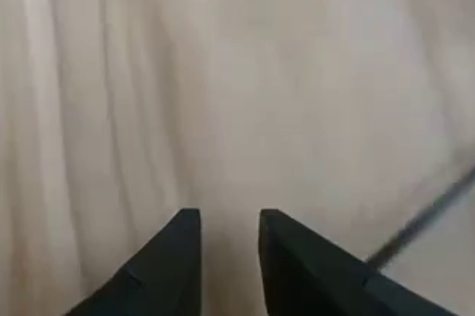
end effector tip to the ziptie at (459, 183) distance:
0.094 metres
